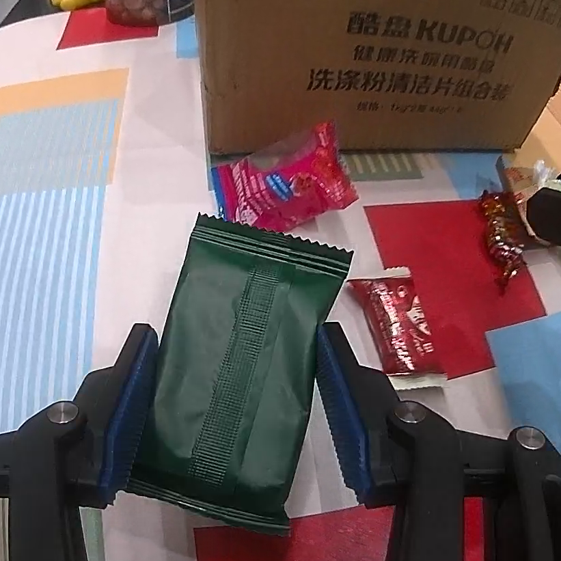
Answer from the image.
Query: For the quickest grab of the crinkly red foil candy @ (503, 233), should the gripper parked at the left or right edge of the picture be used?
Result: right
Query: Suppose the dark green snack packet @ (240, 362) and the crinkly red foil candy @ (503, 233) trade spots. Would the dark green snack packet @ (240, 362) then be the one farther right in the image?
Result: yes
